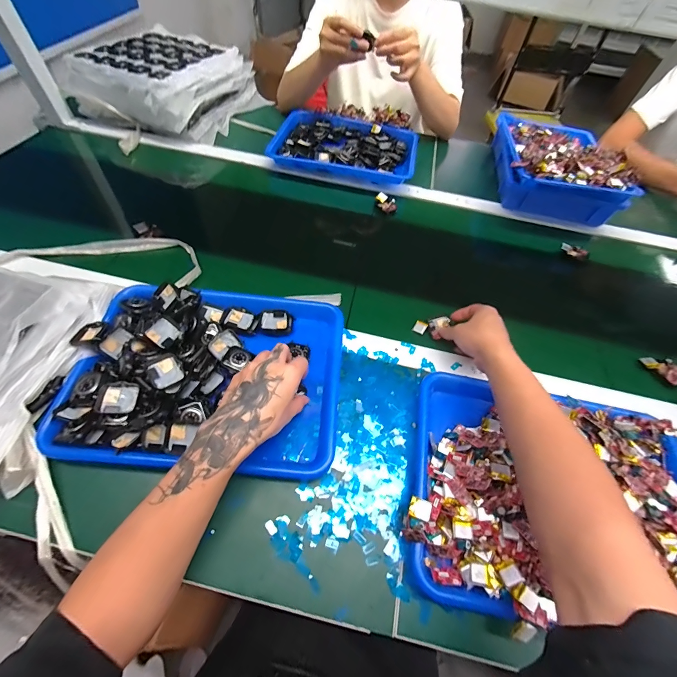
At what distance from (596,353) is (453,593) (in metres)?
0.427

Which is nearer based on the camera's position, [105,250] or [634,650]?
[634,650]

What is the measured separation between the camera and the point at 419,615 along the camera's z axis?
319mm

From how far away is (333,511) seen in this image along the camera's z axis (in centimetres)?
36.2

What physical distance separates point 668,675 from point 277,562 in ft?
0.965

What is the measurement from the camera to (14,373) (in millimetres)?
362

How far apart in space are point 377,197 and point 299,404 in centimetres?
48.4

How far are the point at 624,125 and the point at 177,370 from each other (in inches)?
45.29

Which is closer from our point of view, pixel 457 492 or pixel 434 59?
pixel 457 492

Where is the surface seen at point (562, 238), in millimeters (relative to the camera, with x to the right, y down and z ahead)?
(519, -232, 739)

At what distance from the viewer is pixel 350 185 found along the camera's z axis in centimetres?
73.7

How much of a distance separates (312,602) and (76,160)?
106.9 centimetres

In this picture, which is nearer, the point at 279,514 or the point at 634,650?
the point at 634,650

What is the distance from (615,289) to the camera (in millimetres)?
998

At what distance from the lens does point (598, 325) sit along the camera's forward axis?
3.458ft

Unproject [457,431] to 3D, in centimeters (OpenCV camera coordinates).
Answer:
(15.2, 12.0, 40.9)

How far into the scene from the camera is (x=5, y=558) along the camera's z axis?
704 millimetres

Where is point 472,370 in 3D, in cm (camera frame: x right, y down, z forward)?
(19.7, 4.7, 46.9)

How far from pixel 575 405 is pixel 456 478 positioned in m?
0.196

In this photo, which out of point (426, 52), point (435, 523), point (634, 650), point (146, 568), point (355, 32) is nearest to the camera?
point (634, 650)

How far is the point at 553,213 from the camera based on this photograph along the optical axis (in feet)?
2.254

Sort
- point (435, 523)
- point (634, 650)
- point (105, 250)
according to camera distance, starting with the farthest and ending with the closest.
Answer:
1. point (105, 250)
2. point (435, 523)
3. point (634, 650)

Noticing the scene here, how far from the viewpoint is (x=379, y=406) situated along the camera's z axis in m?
0.430
